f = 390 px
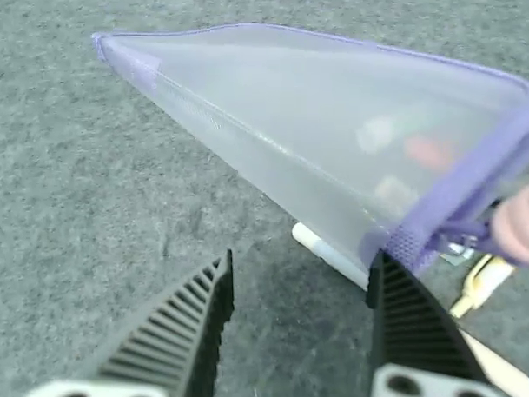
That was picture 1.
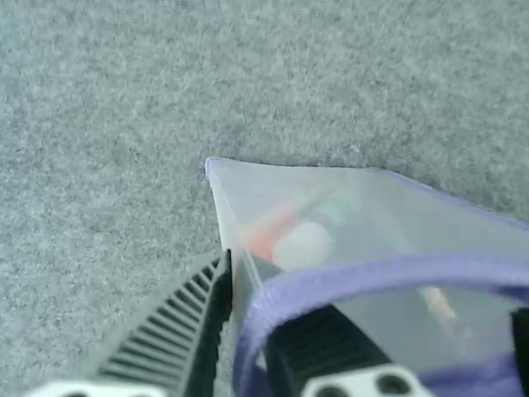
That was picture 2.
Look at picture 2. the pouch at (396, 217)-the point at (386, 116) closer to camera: The pouch at (396, 217)
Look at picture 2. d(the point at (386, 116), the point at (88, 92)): 23.7 cm
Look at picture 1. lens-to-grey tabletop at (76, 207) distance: 22.5 cm
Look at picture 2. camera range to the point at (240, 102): 31.2 cm
